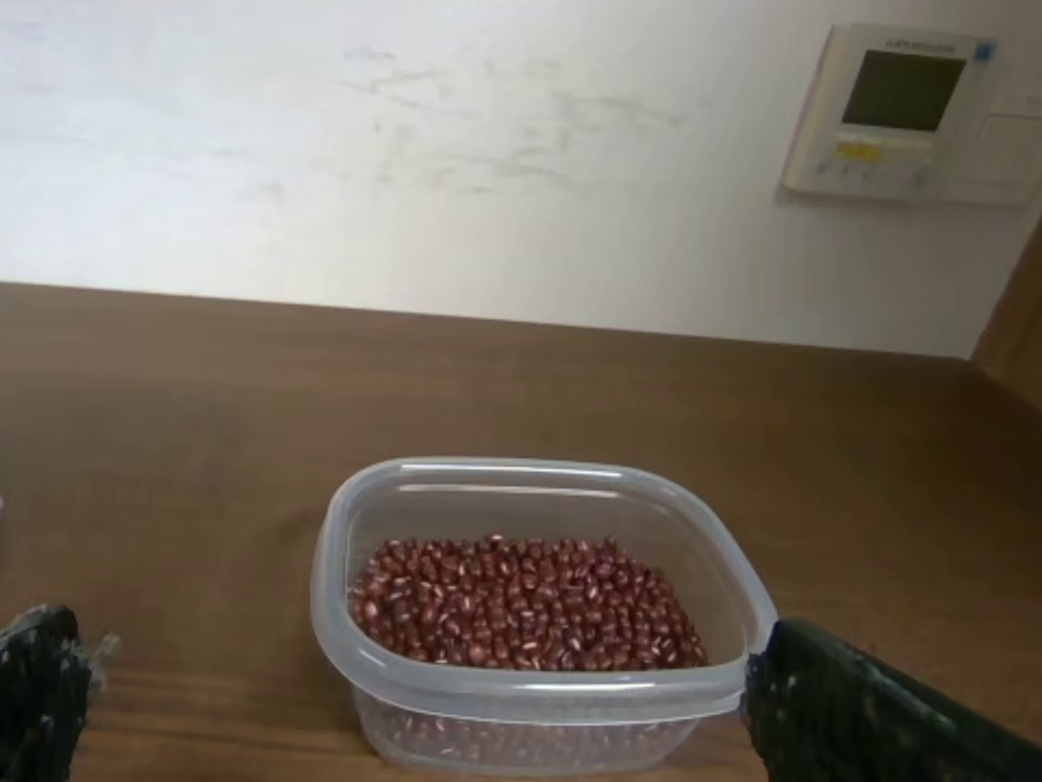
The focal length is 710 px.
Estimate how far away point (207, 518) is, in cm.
36.7
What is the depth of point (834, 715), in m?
0.078
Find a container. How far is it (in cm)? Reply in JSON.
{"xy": [469, 720], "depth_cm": 23.0}
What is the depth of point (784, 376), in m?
0.596
